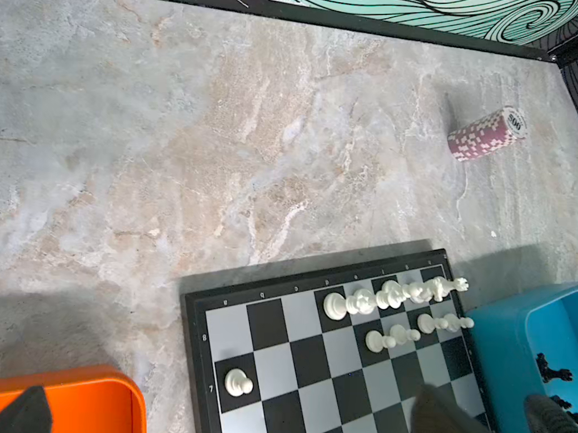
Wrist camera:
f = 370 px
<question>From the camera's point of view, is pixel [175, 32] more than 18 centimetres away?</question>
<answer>yes</answer>
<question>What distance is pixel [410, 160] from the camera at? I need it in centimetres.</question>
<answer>about 45.8 centimetres</answer>
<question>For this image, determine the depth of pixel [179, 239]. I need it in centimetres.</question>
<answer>about 29.3 centimetres</answer>
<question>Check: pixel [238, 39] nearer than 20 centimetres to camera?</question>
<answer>no</answer>
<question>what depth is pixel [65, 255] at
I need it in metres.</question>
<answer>about 0.247 metres</answer>
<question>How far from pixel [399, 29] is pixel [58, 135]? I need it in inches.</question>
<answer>about 18.6 inches</answer>
